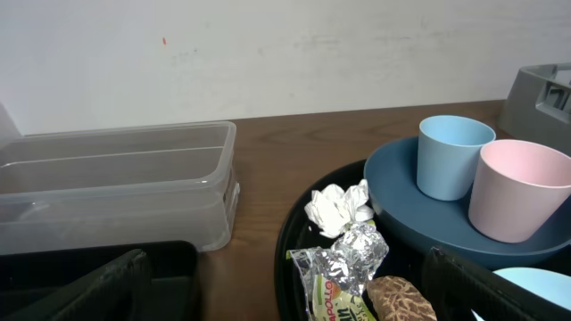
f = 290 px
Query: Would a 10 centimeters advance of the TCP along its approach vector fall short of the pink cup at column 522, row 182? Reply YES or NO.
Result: YES
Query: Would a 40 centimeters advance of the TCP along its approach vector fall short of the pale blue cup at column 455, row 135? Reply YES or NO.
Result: NO
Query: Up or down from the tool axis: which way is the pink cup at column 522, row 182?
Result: In the gripper's frame, the vertical direction toward the pink cup at column 522, row 182 is down.
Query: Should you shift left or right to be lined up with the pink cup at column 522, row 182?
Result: The answer is right.
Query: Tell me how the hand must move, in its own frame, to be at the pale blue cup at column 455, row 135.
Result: It's 20.1 centimeters right, 5.2 centimeters down and 25.3 centimeters forward.
